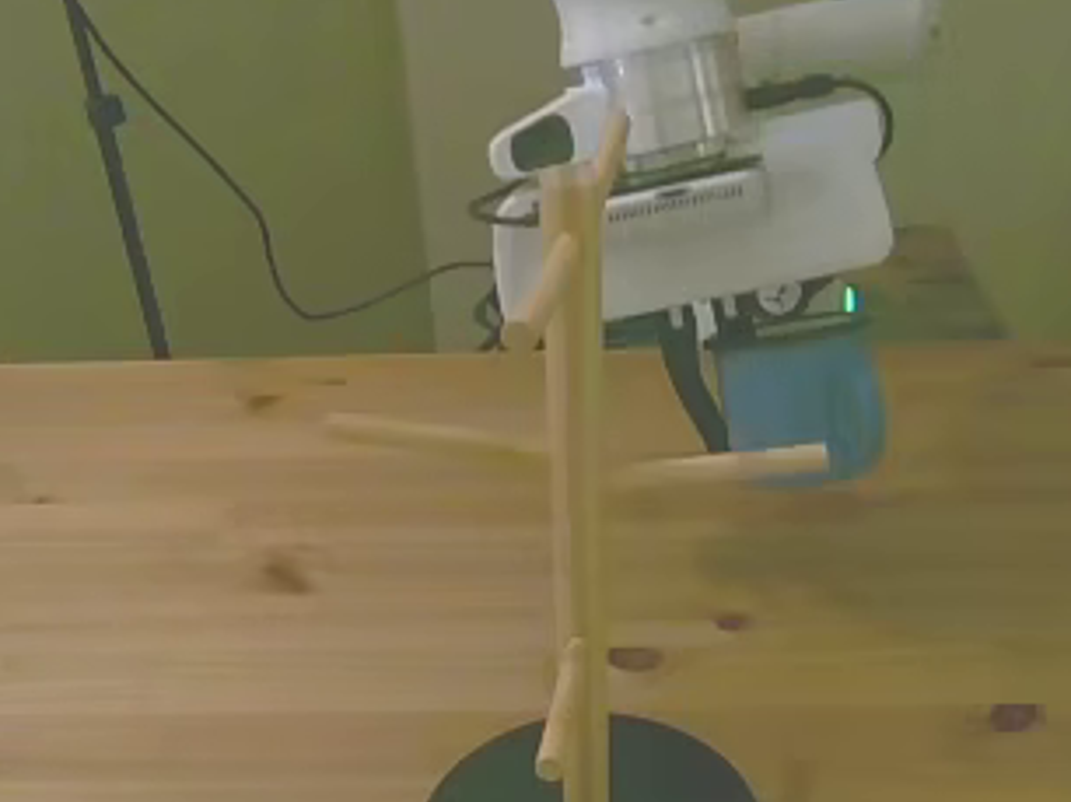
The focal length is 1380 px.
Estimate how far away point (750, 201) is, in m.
0.673
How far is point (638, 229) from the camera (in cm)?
68.2
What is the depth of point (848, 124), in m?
0.661
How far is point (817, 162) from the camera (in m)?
0.662
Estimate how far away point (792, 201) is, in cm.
66.9
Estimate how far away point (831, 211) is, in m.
0.668
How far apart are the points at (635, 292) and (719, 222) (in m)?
0.054
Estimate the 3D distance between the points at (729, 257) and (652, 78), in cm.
9.8
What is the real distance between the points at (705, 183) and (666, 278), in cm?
5.0
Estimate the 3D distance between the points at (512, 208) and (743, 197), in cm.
11.3
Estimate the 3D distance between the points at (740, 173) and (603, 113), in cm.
7.5
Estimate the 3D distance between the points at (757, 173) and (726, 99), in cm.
4.1
